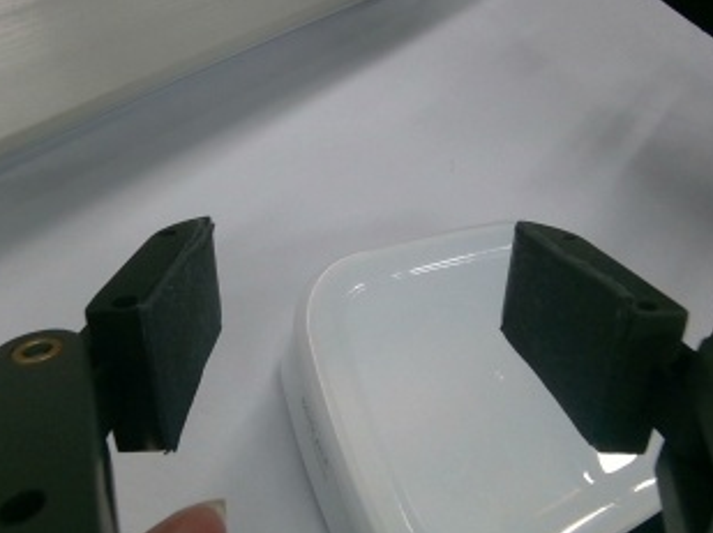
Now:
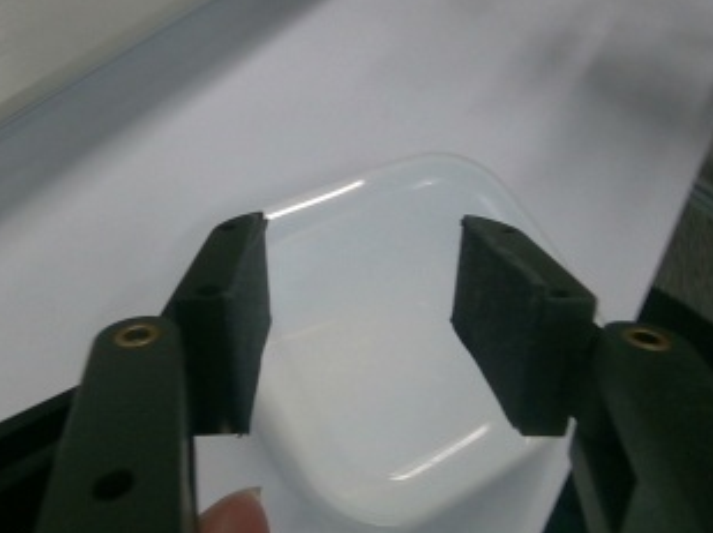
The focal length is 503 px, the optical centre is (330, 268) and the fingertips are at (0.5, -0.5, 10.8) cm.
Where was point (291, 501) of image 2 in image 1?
out of view
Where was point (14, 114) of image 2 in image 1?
[94, 115]
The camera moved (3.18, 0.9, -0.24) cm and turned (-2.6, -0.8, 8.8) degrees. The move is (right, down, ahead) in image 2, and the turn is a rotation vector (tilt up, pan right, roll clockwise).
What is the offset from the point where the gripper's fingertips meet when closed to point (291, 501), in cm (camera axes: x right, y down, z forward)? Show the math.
Same point in image 1: out of view, so can't triangulate
Estimated depth ≈ 19.4 cm
Right of the camera = (x − centre x) × depth ÷ focal length = (291 − 330) × 19.4 ÷ 503 = -1.5 cm
Down from the camera = (y − centre y) × depth ÷ focal length = (501 − 268) × 19.4 ÷ 503 = 9.0 cm
From the fingertips = (right, down, depth) − fingertips = (-1.5, 9.0, 19.4) − (0.5, -0.5, 10.8) = (-2.0, 9.5, 8.6) cm
Would closing now pinch that exact spot? no
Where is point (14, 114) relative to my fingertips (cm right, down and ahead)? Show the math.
Same point in image 1: (94, 115)
Lens distortion: small
Without the rotation = (94, 115) rotated by (2.6, 0.8, -8.8) degrees = (77, 129)
Parallax in x = 77 − 14 = 63 px
Pixels from centre = 77 − 330 = -253 px
Depth = (focal length × move right − pixels from centre × move ahead) ÷ parallax = (503 × 3.18 − (-253) × (-0.24)) ÷ 63 = (1599.54 − 60.72) ÷ 63 = 1538.82 ÷ 63 = 24.4 cm
Right of the camera ≈ -15.5 cm
Down from the camera ≈ -7.6 cm
From the fingertips = (right, down, depth) − fingertips = (-15.5, -7.6, 24.4) − (0.5, -0.5, 10.8) = (-16.0, -7.1, 13.6) cm
Would closing now pinch that exact spot? no
